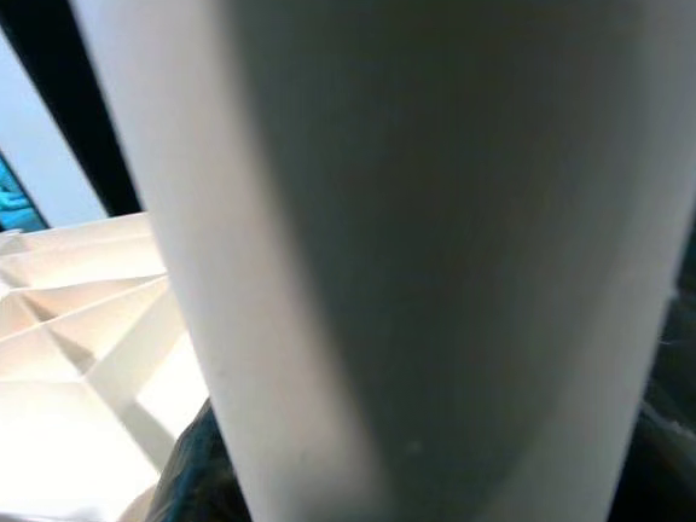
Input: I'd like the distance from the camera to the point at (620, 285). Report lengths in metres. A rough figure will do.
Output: Approximately 0.05 m
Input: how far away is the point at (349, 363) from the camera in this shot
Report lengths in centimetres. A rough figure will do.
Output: Approximately 5 cm
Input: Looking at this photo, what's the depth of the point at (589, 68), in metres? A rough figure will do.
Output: Approximately 0.04 m
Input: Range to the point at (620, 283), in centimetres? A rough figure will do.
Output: Approximately 5 cm
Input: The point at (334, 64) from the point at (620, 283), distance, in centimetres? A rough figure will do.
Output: Approximately 4 cm
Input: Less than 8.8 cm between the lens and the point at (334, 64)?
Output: Yep
